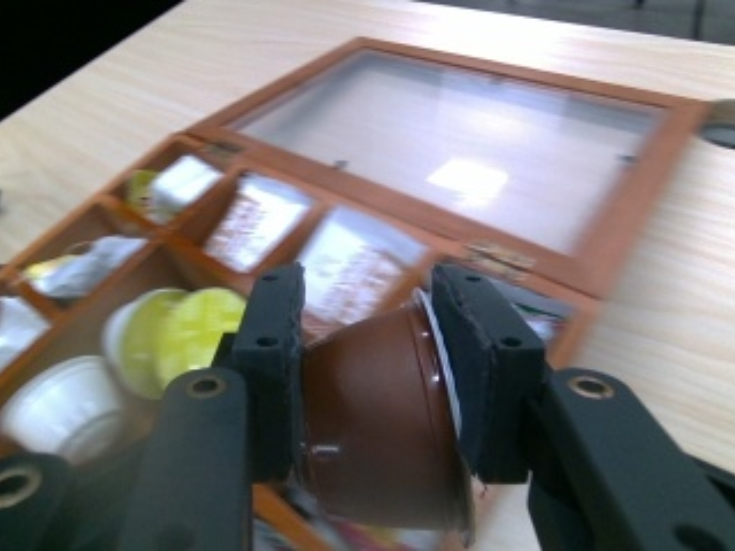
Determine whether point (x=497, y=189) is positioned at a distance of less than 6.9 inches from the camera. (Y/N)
N.

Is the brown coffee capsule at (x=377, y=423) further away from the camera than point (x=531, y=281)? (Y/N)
N.

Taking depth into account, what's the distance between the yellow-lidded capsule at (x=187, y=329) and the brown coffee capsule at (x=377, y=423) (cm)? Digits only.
16.1

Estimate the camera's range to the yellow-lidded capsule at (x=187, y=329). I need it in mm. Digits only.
225

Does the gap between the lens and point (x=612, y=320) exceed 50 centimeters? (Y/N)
N.

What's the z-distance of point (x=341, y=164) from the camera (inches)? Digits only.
13.0

